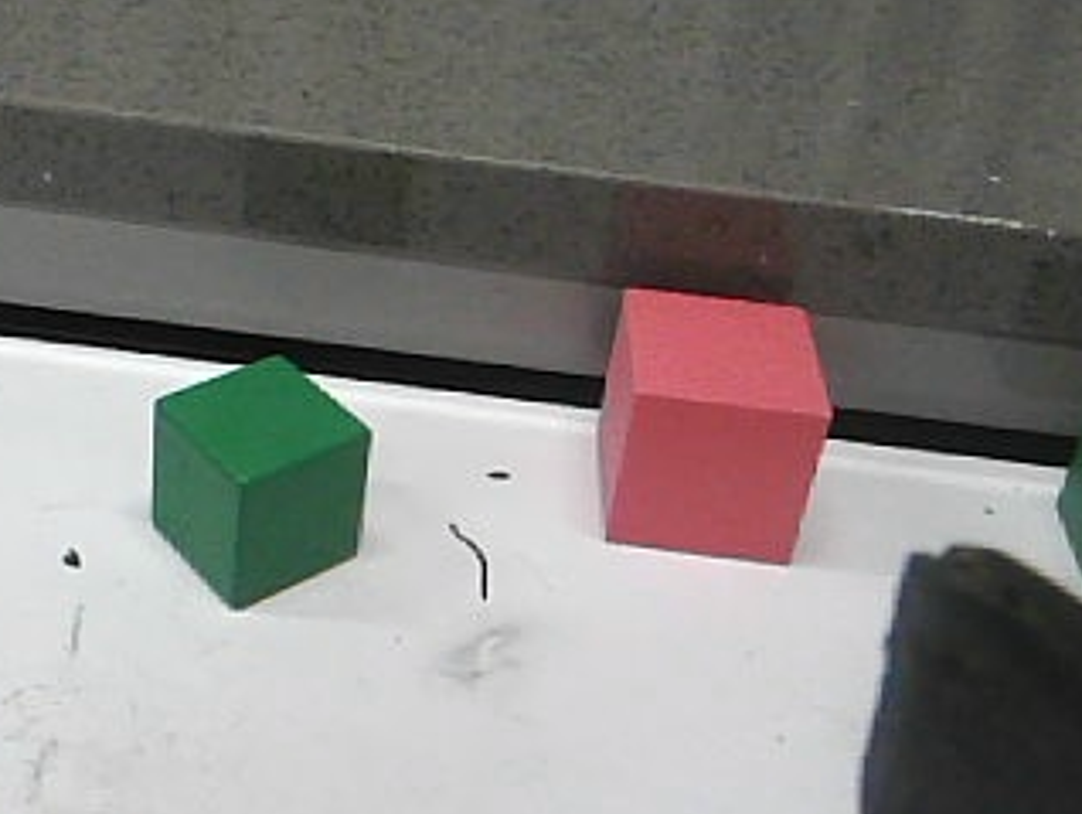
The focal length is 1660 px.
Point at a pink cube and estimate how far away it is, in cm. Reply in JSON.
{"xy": [719, 393], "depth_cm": 51.0}
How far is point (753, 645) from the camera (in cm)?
50.5
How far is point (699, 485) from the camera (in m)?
0.522
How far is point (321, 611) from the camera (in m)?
0.503
